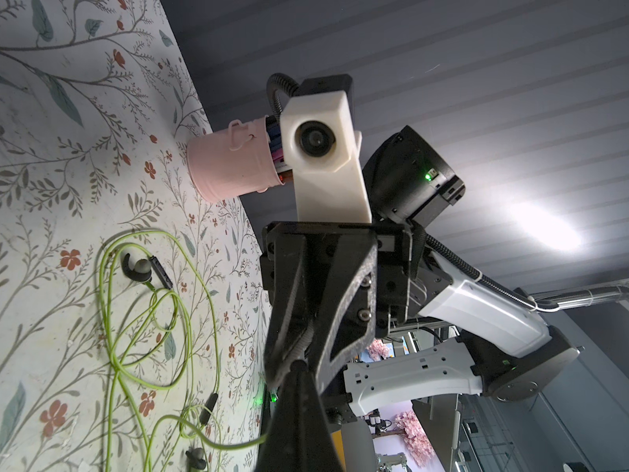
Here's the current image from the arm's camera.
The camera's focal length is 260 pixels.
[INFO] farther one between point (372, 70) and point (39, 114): point (372, 70)
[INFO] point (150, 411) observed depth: 213 millimeters
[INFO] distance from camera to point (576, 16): 452 millimeters
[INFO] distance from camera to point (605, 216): 662 millimeters
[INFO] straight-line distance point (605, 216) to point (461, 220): 327 millimeters
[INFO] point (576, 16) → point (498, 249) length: 438 millimeters
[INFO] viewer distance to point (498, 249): 701 millimeters
